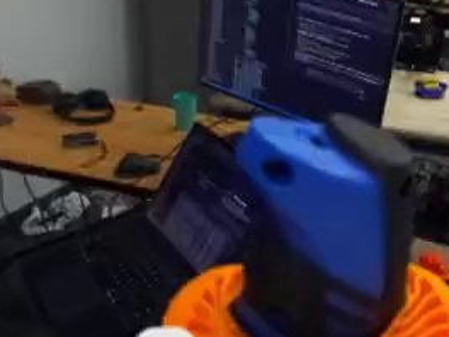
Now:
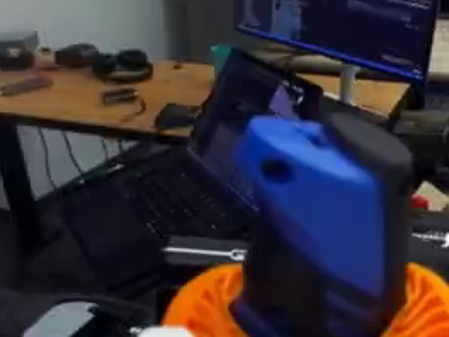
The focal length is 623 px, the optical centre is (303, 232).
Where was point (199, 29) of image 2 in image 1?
[161, 61]
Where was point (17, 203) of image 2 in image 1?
out of view
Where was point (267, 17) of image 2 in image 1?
[229, 75]
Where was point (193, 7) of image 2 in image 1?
[155, 39]
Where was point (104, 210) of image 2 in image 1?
[65, 275]
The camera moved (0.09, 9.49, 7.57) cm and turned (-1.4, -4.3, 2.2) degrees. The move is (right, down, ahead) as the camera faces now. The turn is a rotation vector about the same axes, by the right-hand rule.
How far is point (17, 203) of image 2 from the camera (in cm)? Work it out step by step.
Same point in image 1: out of view, so can't triangulate
Depth ~ 243.0 cm
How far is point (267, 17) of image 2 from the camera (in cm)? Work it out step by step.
Same point in image 1: (229, 75)
Lens distortion: small
Without the rotation = (229, 75) rotated by (1.4, 4.3, -2.2) degrees = (270, 62)
Shift in y = 62 - 17 = 45 px
Pixels from centre = 62 - 232 = -170 px
Depth = (focal length * move down - pixels from centre * move ahead) / shift = (623 * 9.49 - (-170) * 7.57) / 45 = (5912.27 - (-1286.9)) / 45 = 7199.17 / 45 = 160.0 cm
